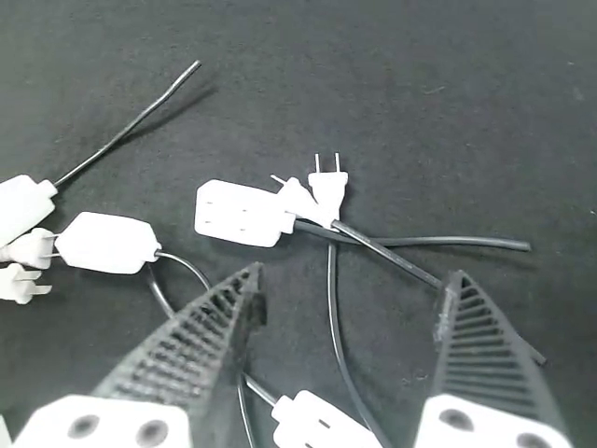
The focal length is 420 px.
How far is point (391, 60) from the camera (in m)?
0.298
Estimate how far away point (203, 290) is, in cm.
24.5
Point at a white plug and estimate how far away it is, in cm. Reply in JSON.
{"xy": [32, 249], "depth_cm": 25.3}
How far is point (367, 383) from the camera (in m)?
0.217
